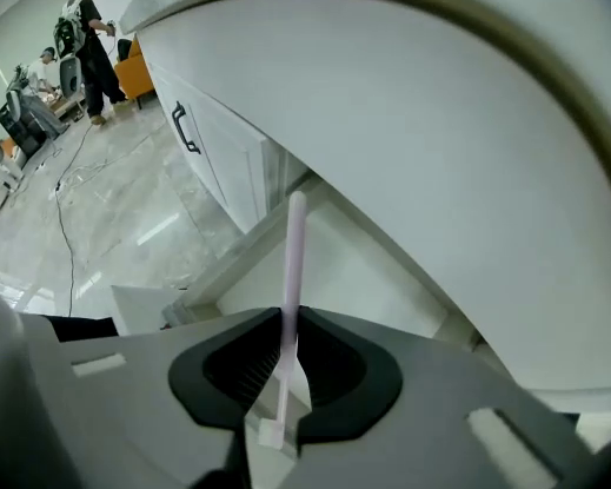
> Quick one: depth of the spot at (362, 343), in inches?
2.6
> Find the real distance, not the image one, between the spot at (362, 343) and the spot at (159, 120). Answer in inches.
73.4
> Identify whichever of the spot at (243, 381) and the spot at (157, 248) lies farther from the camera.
spot at (157, 248)
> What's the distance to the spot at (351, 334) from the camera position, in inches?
3.0
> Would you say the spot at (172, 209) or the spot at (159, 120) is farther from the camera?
spot at (159, 120)
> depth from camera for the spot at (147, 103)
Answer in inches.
42.9
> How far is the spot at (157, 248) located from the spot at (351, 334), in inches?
38.0
